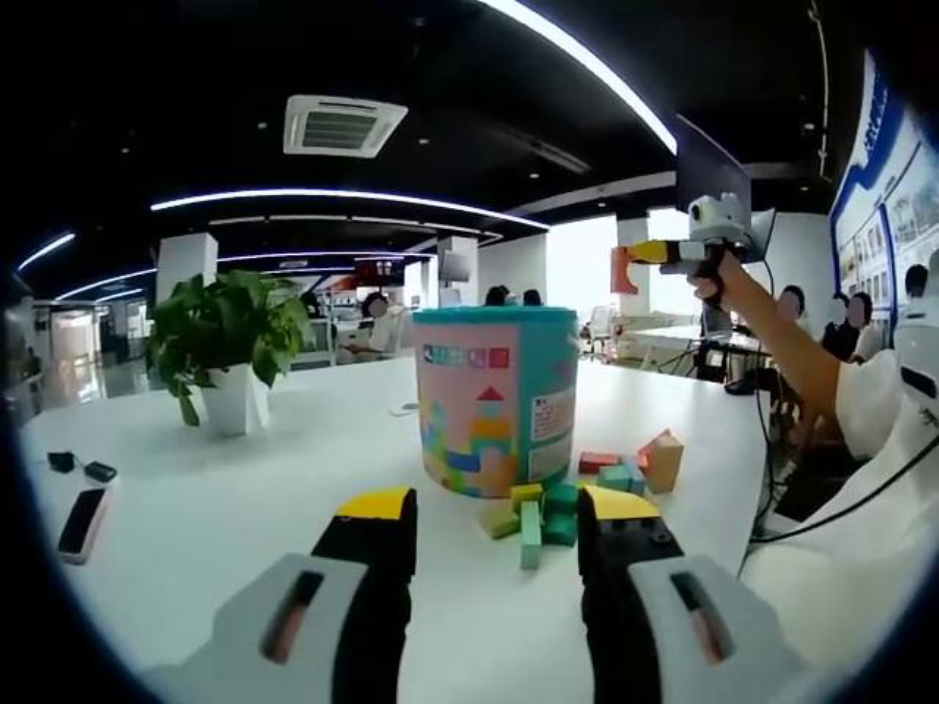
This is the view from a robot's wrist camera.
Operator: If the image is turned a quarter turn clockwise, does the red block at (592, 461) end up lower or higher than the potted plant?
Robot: Lower.
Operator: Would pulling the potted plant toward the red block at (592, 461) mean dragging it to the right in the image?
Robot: Yes.
